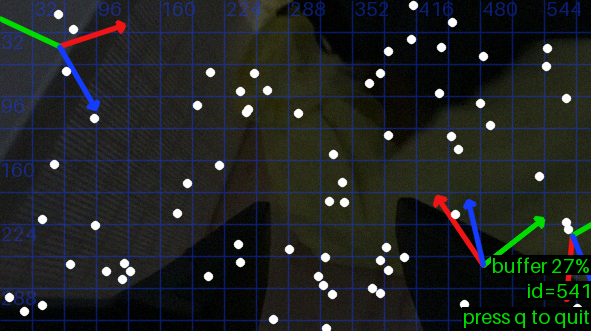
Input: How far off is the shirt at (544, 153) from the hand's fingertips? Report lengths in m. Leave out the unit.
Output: 0.230
